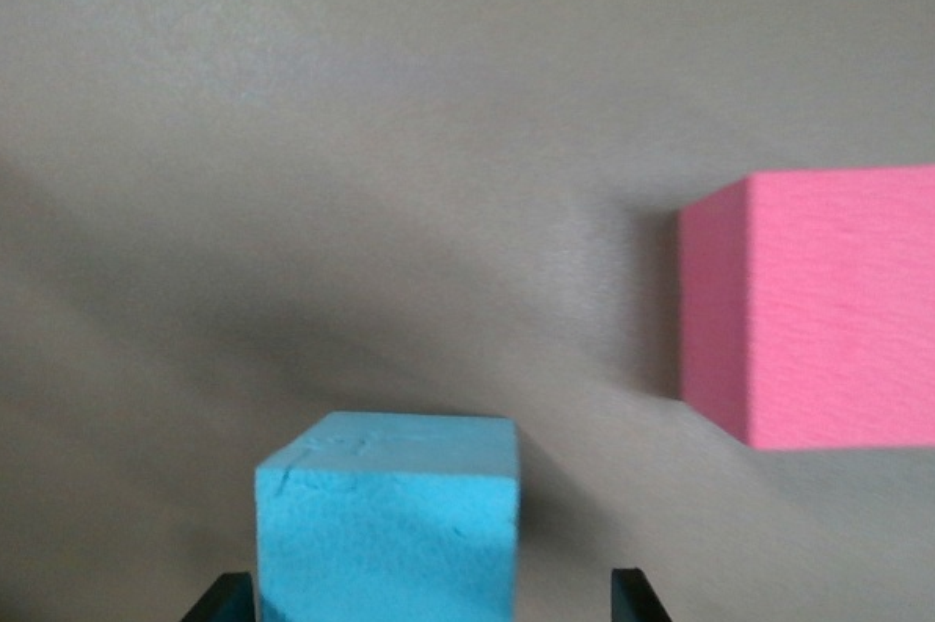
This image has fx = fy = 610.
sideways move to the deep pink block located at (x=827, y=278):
8.5 centimeters to the right
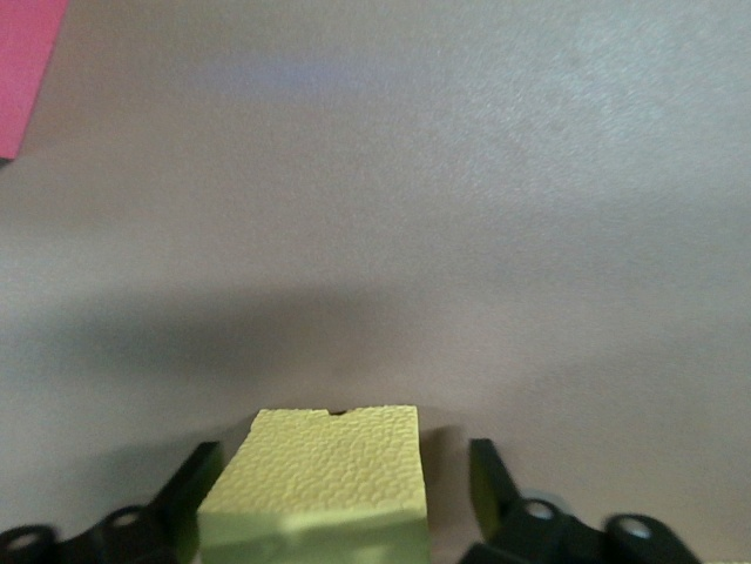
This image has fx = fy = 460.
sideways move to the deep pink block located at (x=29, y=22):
9.5 centimeters to the left
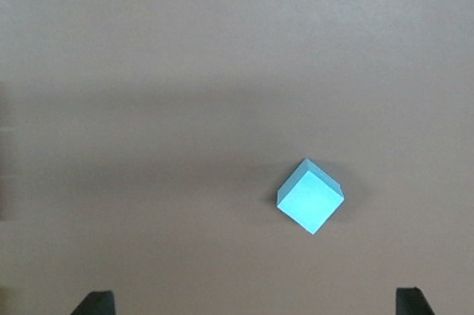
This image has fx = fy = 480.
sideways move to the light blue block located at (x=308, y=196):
3.8 centimeters to the right
